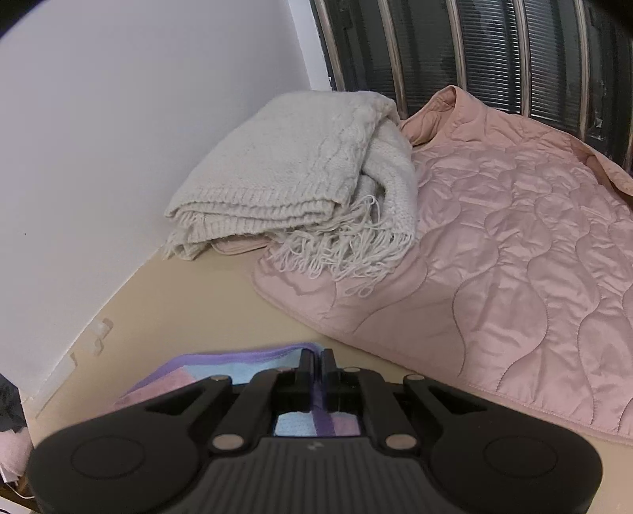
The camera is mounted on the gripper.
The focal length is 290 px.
more distant: the point at (408, 456) or the point at (448, 80): point at (448, 80)
the point at (98, 394) depth (from camera) (millimetres): 241
closer one (the point at (277, 227), the point at (361, 80)): point at (277, 227)
